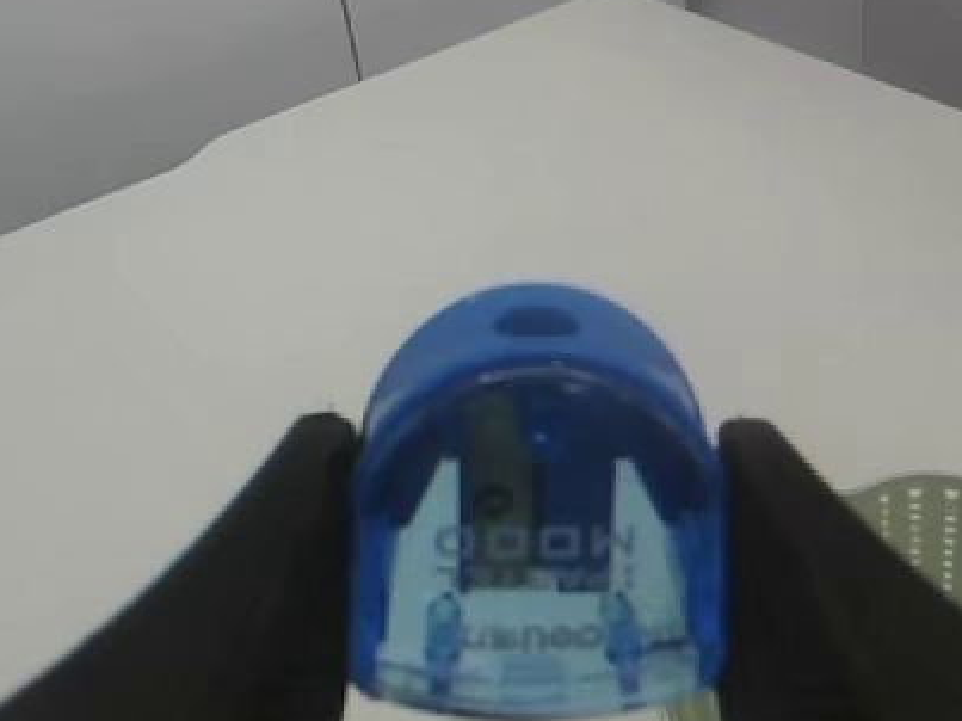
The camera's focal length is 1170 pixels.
In reality, the blue pencil sharpener at pixel (x=535, y=559) is 3.4 cm wide.
The z-distance from the camera to the blue pencil sharpener at pixel (x=535, y=559) is 10.8 cm.
